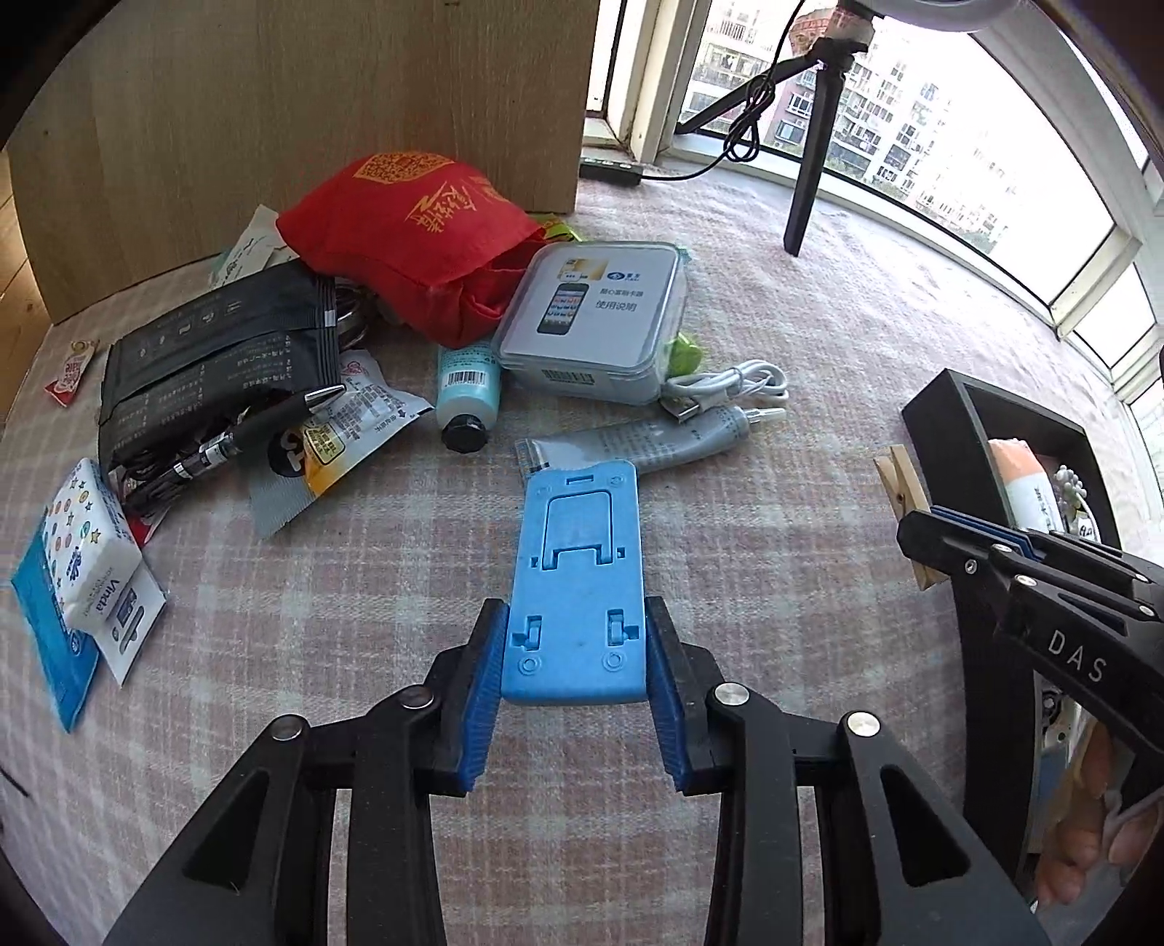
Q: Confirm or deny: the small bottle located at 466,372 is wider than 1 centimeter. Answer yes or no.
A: yes
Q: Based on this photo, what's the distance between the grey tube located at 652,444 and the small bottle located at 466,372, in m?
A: Around 0.079 meters, point to point.
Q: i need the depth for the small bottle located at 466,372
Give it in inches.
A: Maybe 6.6 inches.
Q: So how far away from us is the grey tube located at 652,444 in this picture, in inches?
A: About 6.9 inches from the camera.
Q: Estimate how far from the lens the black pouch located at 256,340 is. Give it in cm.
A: 14.3 centimeters from the camera.
